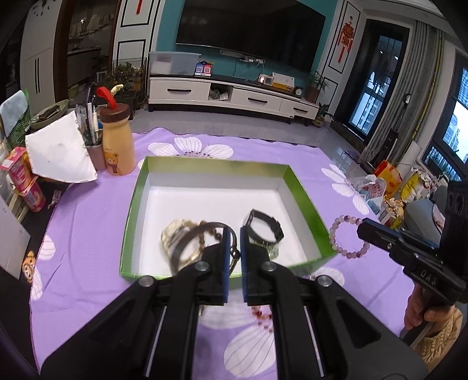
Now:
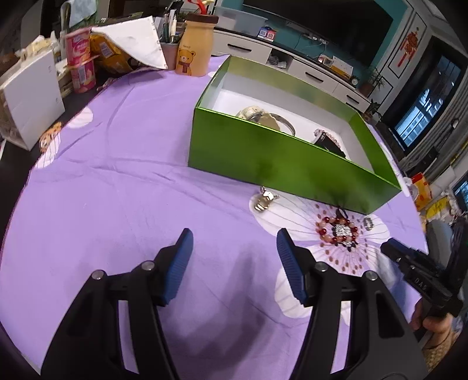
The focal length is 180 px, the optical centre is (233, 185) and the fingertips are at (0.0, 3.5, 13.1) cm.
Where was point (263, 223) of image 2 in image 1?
[204, 323]
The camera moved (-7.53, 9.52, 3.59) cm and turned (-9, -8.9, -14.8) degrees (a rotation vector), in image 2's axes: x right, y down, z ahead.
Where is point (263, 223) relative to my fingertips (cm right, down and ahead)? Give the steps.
In image 1: (204, 323)
Lens distortion: too large to triangulate
Depth ≈ 17.2 cm
Right of the camera = (x - centre x) * depth / focal length = (263 - 233) * 17.2 / 180 = 2.9 cm
Down from the camera = (y - centre y) * depth / focal length = (223 - 185) * 17.2 / 180 = 3.6 cm
Offset = (right, down, depth) - fingertips = (2.9, 3.6, 17.2) - (0.0, 3.5, 13.1) = (2.9, 0.1, 4.1) cm
Between the fingers? no
